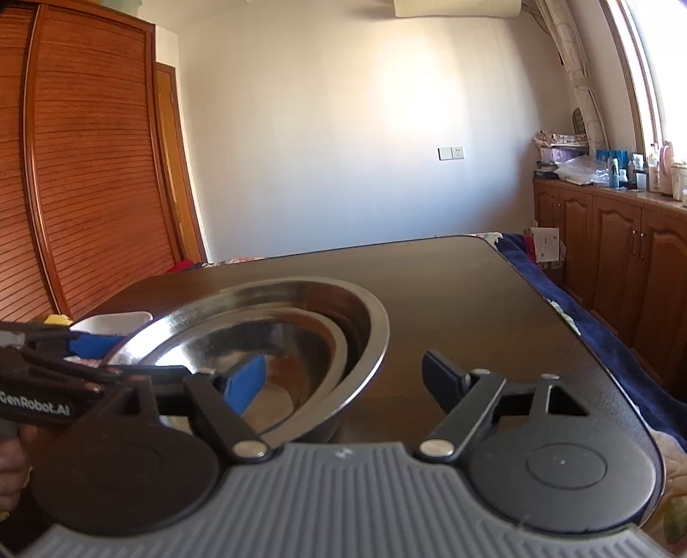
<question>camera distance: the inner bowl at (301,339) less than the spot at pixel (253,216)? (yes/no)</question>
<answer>yes</answer>
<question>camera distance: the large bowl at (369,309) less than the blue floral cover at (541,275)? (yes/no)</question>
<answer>yes</answer>
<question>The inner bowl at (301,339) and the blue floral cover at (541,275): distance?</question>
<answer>Somewhere around 109.0 cm.</answer>
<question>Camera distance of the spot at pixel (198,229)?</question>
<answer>235.3 cm from the camera.</answer>
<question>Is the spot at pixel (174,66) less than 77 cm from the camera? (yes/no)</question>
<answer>no</answer>
